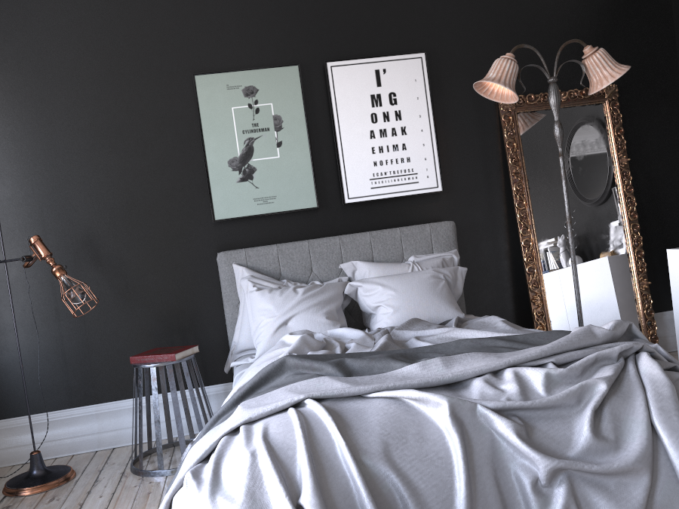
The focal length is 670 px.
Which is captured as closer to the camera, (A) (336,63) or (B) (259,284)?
(B) (259,284)

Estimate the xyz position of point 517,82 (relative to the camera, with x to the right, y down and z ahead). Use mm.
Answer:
(1385, -1341, 5267)

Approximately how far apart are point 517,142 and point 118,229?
307 centimetres

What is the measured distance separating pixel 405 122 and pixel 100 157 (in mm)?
2250

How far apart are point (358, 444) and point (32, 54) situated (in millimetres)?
3823

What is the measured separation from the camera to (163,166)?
15.9 ft

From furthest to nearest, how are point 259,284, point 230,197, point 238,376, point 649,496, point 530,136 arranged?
point 530,136 > point 230,197 > point 259,284 > point 238,376 > point 649,496

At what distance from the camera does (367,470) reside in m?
2.30

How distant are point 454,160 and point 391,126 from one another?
22.2 inches

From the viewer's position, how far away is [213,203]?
4850 millimetres

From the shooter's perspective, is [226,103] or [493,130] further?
[493,130]

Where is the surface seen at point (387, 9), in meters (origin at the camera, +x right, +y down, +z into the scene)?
(0.36, -1.85, 5.09)

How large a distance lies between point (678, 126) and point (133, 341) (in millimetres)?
4609

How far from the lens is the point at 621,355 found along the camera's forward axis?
106 inches

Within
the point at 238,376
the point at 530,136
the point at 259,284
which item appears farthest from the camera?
the point at 530,136

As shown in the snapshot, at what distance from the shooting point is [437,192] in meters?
5.12

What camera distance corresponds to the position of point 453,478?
2302 mm

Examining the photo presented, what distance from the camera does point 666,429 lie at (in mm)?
2384

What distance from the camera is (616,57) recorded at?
5402mm

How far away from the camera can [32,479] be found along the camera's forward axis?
410 cm

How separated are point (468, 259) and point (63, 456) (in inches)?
131

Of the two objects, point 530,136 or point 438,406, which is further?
point 530,136

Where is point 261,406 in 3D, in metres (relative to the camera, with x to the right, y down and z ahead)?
(-0.31, 0.61, 2.64)
